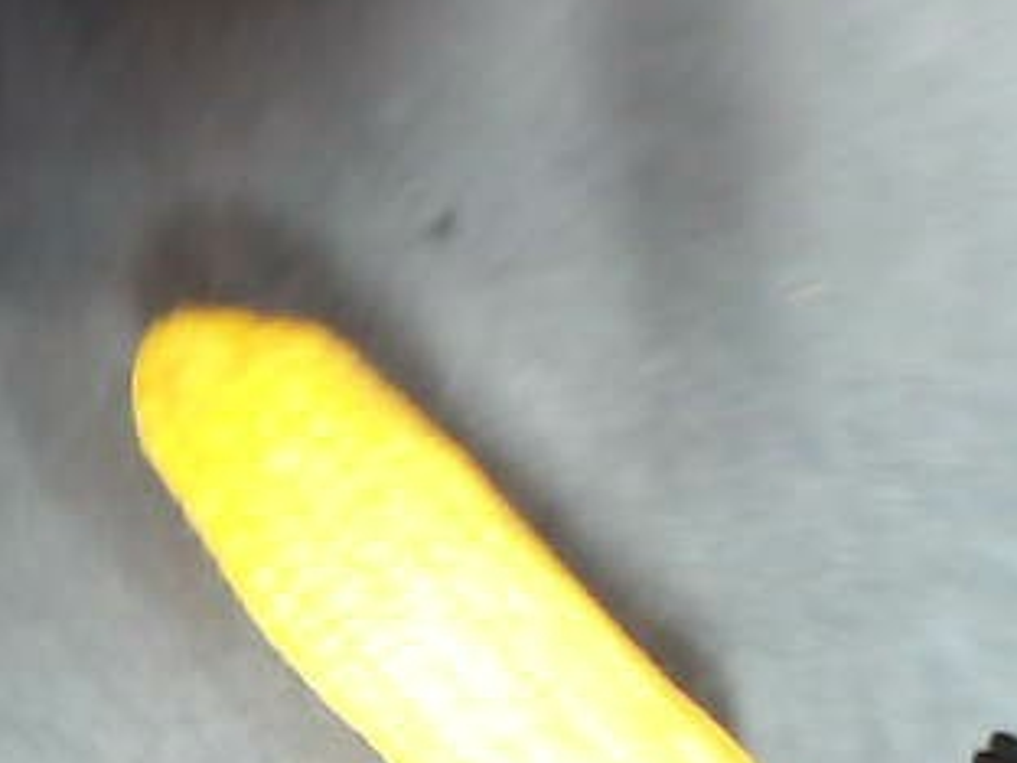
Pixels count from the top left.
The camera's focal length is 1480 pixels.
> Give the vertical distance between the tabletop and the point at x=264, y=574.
0.034 m
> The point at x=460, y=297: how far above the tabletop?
0.000 m
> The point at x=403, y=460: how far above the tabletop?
0.036 m
